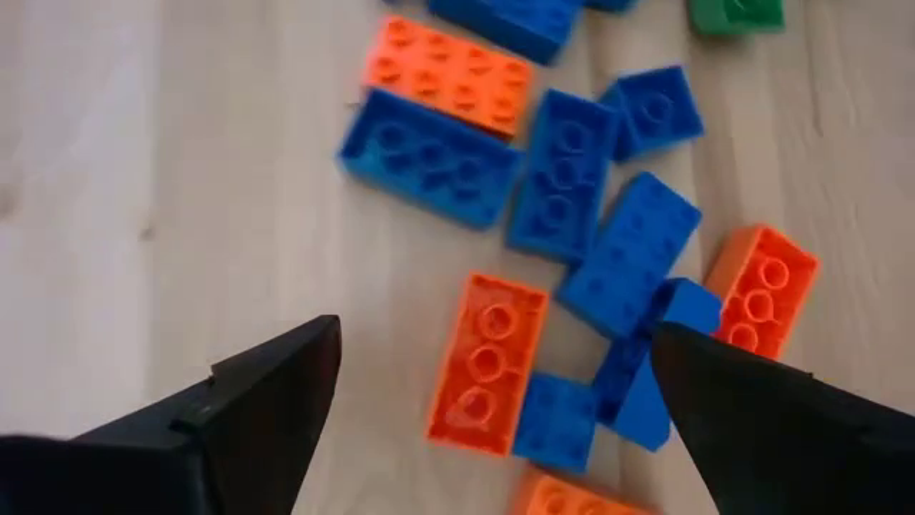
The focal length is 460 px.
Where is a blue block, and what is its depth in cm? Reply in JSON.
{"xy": [411, 150], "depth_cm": 17.5}
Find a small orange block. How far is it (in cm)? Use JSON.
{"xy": [764, 272], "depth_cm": 19.3}
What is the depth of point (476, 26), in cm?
19.5
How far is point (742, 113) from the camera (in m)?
0.221
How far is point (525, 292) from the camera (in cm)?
17.2
